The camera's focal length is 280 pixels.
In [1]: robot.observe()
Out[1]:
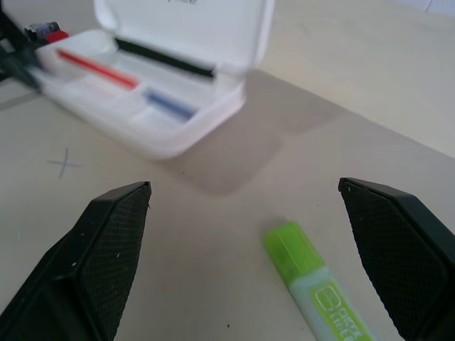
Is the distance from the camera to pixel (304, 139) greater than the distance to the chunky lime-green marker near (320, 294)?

Yes

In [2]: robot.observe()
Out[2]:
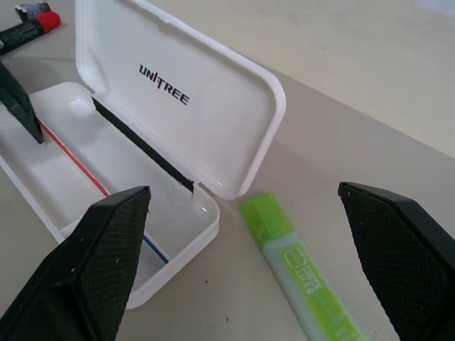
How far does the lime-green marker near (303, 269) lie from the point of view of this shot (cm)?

Roughly 17 cm

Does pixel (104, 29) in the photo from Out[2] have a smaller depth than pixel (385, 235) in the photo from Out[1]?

No

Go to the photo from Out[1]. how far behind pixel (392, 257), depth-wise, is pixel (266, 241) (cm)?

Roughly 11 cm

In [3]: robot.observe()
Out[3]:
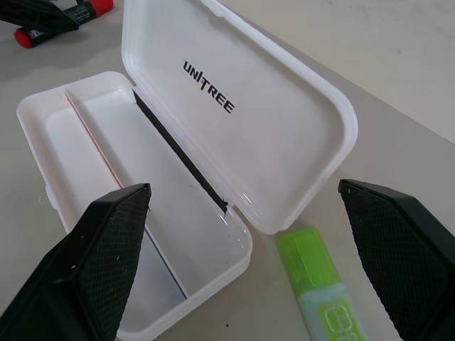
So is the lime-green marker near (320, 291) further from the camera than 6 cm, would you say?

Yes

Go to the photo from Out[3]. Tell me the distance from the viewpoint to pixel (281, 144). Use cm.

Roughly 14 cm

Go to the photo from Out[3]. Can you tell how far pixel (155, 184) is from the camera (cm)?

Roughly 20 cm

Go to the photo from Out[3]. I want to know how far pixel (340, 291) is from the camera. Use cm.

Roughly 15 cm

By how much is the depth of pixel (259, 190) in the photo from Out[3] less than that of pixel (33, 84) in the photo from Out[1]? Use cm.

11 cm

